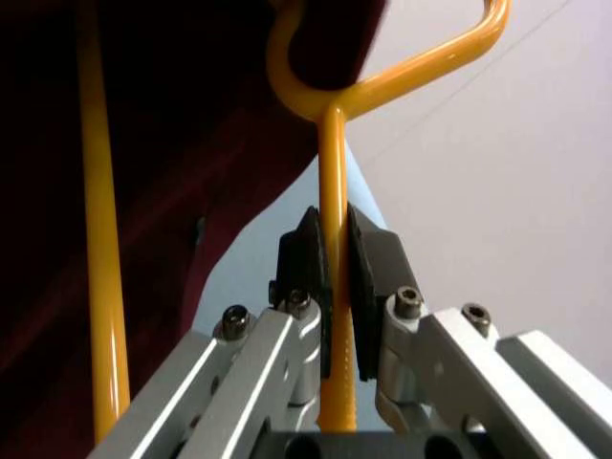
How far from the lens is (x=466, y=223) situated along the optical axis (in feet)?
1.82

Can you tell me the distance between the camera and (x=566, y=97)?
539 mm

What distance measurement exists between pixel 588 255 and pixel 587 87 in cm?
22.3

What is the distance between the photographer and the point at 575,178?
51.3cm

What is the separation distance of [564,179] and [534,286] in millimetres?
148

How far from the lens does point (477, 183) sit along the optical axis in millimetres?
560

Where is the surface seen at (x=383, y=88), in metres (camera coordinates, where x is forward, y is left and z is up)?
(0.141, -0.037, 0.049)

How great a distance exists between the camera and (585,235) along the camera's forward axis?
0.49m

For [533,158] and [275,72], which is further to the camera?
[533,158]

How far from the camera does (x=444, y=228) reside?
0.56 metres

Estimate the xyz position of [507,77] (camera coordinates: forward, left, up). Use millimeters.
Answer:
(576, -383, 216)

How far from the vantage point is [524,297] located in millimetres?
505

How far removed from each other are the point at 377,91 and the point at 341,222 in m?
0.05

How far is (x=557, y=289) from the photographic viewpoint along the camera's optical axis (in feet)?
1.62

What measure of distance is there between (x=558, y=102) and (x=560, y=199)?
134 millimetres

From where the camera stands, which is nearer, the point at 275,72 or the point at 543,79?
the point at 275,72

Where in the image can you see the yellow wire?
(331, 239)
